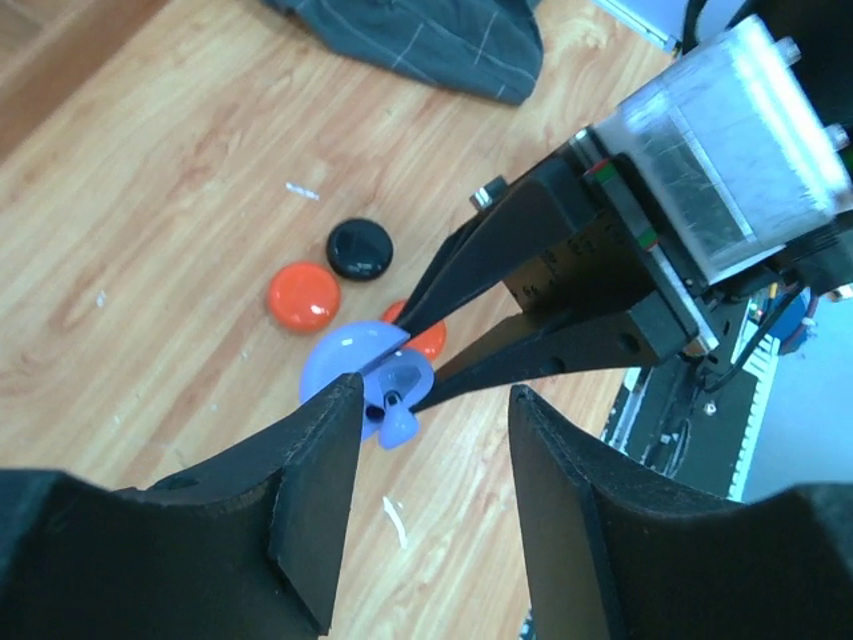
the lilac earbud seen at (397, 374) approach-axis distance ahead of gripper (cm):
3
